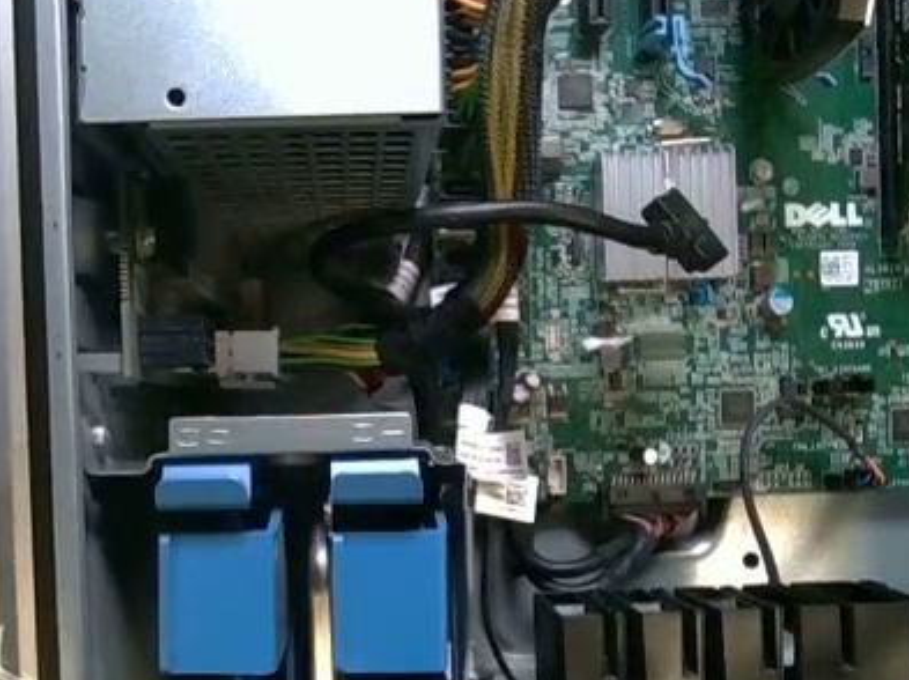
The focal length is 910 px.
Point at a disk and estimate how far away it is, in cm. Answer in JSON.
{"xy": [392, 560], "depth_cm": 16.9}
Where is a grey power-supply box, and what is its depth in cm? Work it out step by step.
Pixel: (255, 21)
Edges: (76, 51), (439, 41)
Size in pixels = √((439 - 76)² + (51 - 41)²) = 363 px
Physical size ≈ 6.3 cm
Depth = focal length × physical size / size in pixels = 910 × 6.3 / 363 = 15.8 cm
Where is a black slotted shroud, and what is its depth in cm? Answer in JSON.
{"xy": [736, 669], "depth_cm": 23.3}
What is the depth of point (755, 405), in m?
0.31
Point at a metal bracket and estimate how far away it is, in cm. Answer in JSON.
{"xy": [287, 433], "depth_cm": 16.8}
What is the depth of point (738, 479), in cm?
30.8
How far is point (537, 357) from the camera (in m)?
0.31
